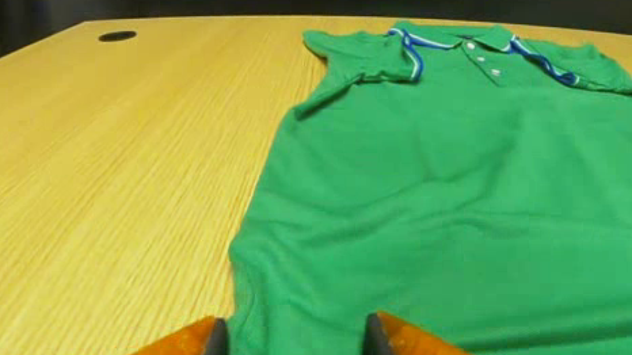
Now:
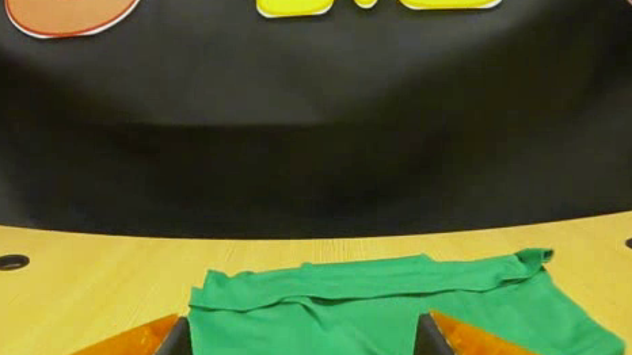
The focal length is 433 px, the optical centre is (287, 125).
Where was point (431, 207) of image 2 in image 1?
[492, 4]
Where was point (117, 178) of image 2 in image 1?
out of view
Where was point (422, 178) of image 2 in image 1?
out of view
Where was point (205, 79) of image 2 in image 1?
out of view
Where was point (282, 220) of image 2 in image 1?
[367, 3]
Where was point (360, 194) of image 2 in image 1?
out of view
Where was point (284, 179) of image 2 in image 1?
out of view
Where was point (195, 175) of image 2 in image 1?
out of view
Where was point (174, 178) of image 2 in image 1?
out of view
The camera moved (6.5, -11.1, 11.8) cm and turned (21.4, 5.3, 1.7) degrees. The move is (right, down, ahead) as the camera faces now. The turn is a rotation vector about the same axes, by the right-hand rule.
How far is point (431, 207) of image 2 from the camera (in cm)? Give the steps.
Same point in image 1: (492, 4)
Lens distortion: too large to triangulate
Depth by eye ≈ 55.3 cm
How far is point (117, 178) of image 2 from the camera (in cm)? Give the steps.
Same point in image 1: out of view, so can't triangulate
Depth by eye ≈ 57.3 cm
